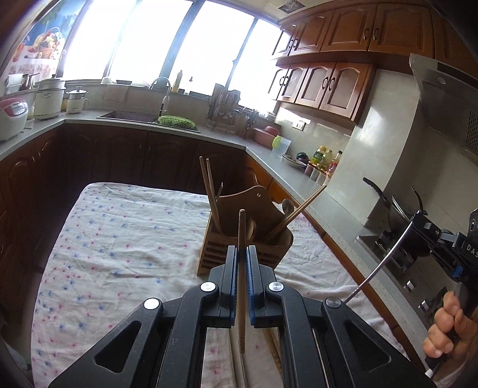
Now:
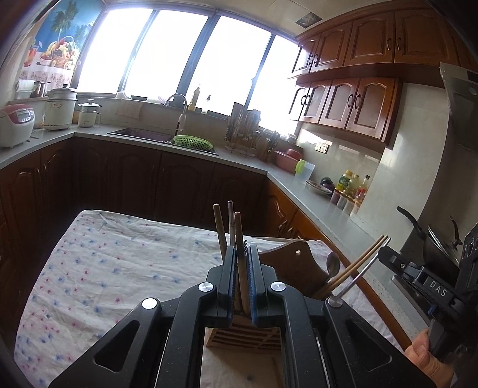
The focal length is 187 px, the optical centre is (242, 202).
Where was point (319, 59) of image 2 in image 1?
[299, 43]
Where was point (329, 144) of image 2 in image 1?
[307, 122]
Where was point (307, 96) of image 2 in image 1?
[285, 77]
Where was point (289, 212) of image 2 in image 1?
[265, 181]
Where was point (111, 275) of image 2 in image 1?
[120, 228]
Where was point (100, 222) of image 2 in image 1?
[106, 191]
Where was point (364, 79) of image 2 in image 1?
[339, 64]
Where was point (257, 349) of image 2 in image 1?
hidden
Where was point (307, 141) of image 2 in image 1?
[285, 119]
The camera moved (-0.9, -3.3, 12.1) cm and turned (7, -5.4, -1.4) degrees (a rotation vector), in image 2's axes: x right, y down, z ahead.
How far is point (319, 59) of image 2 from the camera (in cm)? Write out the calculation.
Same point in image 1: (299, 43)
Lens distortion: too large to triangulate
Depth by eye ≈ 120.0 cm
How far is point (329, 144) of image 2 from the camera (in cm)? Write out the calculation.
Same point in image 1: (307, 122)
Lens distortion: too large to triangulate
Depth by eye ≈ 149.8 cm
